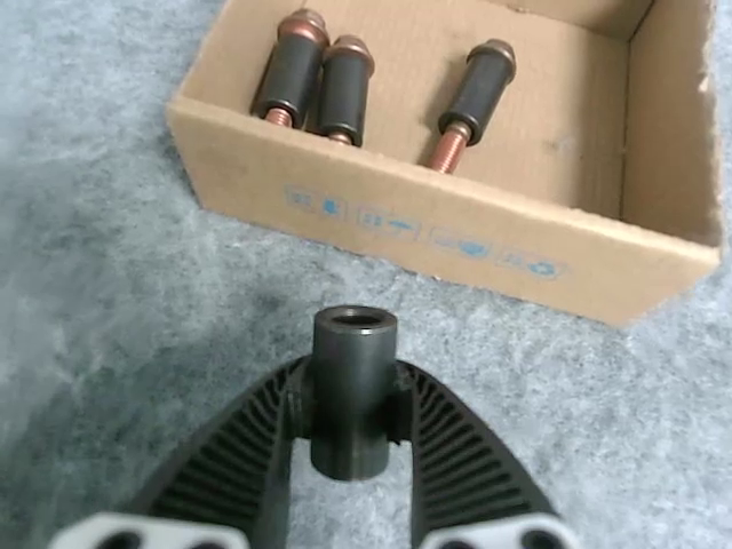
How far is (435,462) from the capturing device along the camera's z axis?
0.09 m

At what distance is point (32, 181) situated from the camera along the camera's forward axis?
176 millimetres

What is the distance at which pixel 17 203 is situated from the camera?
172 millimetres

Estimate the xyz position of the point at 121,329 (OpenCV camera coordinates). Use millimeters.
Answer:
(-79, 17, 158)

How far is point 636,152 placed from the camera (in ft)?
0.66

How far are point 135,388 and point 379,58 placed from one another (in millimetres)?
158

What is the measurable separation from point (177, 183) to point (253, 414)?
4.34 inches

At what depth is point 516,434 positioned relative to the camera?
159 millimetres

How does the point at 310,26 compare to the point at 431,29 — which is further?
the point at 431,29

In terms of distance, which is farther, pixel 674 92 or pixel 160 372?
pixel 674 92

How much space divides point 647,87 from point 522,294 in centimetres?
10.6

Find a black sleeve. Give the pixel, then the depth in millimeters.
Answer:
[355,418], 113 millimeters

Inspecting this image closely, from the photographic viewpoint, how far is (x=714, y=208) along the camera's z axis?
5.66 inches

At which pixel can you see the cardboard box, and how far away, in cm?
(435,235), 15.4 cm

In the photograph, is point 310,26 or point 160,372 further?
point 310,26

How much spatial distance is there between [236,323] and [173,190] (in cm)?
5.5

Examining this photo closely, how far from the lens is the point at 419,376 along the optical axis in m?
0.12

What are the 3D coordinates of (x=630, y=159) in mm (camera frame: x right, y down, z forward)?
(98, -45, 203)

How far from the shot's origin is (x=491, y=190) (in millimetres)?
134
